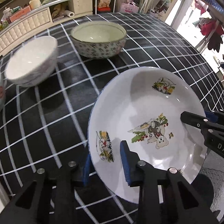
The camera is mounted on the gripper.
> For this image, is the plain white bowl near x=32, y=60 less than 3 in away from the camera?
no
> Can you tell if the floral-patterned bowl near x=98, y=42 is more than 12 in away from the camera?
no
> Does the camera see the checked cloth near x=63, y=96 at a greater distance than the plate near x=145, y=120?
yes
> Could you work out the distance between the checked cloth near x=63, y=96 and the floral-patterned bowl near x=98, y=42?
4.1 in
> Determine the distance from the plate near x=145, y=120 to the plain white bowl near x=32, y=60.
9.7 in
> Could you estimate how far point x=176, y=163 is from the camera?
4.7 in
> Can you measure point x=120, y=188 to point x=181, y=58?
13.7 in
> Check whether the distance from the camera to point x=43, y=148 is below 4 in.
no
